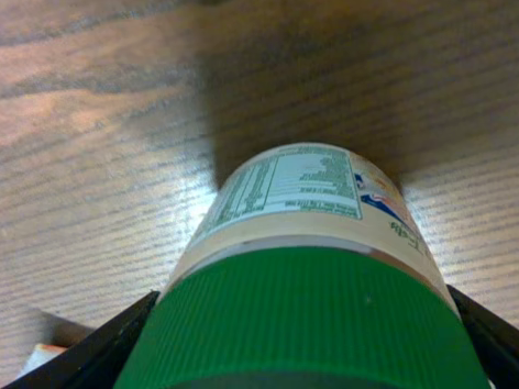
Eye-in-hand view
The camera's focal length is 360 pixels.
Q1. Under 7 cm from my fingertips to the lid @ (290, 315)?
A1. yep

